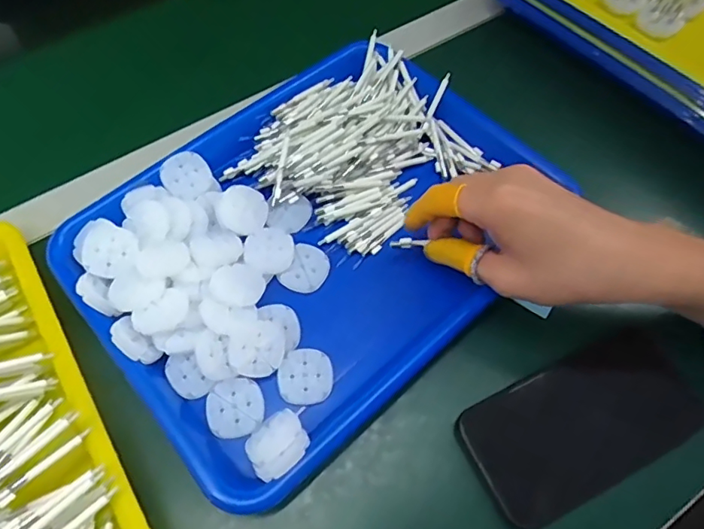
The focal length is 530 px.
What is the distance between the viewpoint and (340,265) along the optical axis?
15.29 inches

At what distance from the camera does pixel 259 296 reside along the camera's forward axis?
35.9cm

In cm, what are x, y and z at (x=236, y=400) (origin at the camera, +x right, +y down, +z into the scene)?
(-7.4, 8.6, 33.6)

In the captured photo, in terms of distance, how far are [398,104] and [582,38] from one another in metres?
0.160

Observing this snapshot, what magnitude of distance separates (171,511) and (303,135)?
0.277 metres

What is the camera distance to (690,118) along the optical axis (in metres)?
0.405

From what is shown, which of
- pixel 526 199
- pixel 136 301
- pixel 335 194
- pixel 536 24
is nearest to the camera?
pixel 526 199

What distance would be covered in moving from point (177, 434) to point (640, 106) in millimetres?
429

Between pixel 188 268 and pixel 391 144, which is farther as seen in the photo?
pixel 391 144

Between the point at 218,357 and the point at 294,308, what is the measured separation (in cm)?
6.2

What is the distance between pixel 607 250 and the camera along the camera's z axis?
29.1 centimetres

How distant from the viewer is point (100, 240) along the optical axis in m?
0.359

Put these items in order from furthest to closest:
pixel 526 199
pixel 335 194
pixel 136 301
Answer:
1. pixel 335 194
2. pixel 136 301
3. pixel 526 199

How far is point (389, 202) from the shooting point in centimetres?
40.7

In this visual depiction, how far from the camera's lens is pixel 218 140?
16.70 inches

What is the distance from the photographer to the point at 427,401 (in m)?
0.345

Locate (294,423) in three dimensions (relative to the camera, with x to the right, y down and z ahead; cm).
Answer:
(-3.5, 9.5, 31.8)

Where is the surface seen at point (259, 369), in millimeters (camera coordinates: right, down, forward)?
(-59, 67, 338)

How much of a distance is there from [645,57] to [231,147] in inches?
12.96

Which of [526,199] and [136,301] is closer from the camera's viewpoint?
[526,199]

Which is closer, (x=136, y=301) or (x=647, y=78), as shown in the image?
(x=136, y=301)

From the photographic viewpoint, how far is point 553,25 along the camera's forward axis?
0.450 m

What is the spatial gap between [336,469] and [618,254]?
0.206 meters
